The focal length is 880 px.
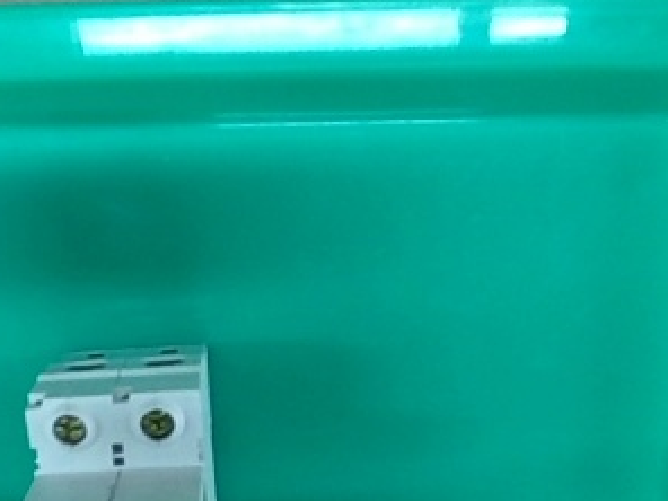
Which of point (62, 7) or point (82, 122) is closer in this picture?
point (62, 7)

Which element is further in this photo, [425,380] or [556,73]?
[425,380]

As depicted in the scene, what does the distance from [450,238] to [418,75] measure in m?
0.04

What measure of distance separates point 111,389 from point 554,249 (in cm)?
10.9

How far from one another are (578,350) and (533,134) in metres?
0.05

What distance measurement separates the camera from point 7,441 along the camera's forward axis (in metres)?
0.21

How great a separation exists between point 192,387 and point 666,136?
4.81 inches

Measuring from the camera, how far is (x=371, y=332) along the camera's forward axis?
0.706ft

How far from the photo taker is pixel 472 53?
7.23 inches

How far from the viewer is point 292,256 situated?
210mm

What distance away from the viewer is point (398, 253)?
0.21 meters

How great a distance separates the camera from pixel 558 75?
19.3 cm

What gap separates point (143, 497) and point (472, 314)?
0.09m

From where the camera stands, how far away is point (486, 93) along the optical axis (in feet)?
0.66

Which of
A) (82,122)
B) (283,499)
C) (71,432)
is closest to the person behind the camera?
(71,432)

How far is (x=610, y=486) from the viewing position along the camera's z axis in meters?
0.23

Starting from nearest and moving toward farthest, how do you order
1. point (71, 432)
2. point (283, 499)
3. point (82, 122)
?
1. point (71, 432)
2. point (82, 122)
3. point (283, 499)

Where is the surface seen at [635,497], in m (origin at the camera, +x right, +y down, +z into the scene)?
(0.077, 0.064, 0.229)

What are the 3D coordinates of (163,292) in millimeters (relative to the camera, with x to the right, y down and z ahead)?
(-41, 10, 209)

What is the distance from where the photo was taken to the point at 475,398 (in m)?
0.22

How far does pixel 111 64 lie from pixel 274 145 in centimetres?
4.3

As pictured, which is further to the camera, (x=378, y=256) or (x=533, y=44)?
(x=378, y=256)

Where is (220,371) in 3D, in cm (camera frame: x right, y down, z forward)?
(-2.8, 3.0, 21.3)
